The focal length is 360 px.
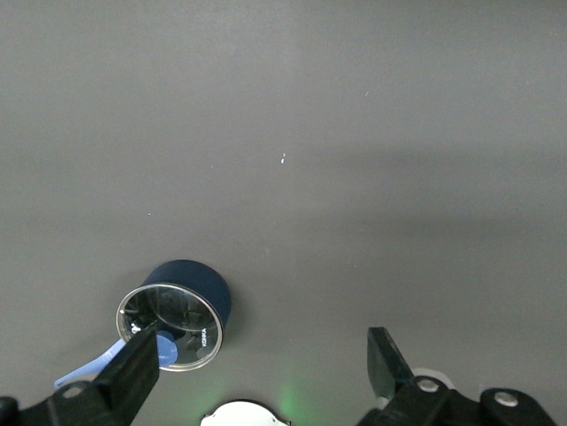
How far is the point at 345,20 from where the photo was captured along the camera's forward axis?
0.463 m

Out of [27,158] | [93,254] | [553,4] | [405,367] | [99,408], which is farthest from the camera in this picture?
[93,254]

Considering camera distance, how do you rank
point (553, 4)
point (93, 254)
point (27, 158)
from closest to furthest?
point (553, 4), point (27, 158), point (93, 254)

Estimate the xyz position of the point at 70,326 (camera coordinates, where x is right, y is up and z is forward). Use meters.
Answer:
(-0.418, -0.222, 0.703)

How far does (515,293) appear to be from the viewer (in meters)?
0.586

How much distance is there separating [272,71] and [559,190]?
1.465 ft

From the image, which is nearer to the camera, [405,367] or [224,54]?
[405,367]

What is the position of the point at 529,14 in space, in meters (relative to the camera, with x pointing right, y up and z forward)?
(0.304, 0.245, 0.441)

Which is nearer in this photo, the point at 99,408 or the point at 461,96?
the point at 99,408

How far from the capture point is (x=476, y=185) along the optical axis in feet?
1.725

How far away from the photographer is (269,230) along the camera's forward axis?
585 millimetres

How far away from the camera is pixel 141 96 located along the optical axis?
1.716ft

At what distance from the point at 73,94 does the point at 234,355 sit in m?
0.524

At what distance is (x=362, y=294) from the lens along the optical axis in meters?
0.614

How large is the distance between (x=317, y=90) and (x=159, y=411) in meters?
0.729

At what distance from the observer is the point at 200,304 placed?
0.555 meters

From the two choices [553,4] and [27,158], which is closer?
[553,4]

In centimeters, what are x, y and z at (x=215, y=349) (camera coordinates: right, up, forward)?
(-10.9, -21.8, 57.5)

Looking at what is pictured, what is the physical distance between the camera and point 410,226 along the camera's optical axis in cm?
55.9

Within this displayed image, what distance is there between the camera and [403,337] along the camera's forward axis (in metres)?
0.639

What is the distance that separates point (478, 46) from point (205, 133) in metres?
0.386

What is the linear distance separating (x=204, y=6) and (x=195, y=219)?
0.307 m

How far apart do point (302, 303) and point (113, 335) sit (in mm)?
381
